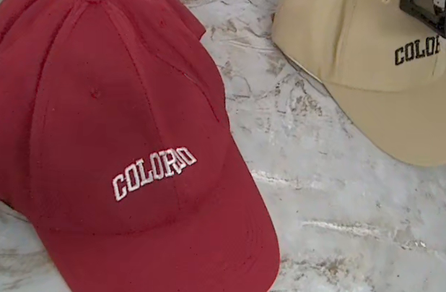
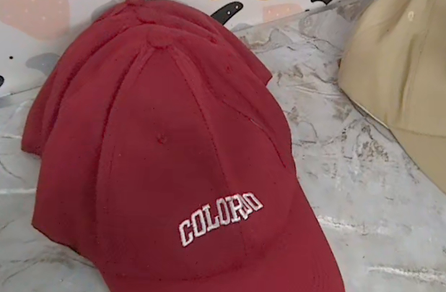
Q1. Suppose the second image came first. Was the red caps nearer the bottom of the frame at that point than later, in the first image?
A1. yes

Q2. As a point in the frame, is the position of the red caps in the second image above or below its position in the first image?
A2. below

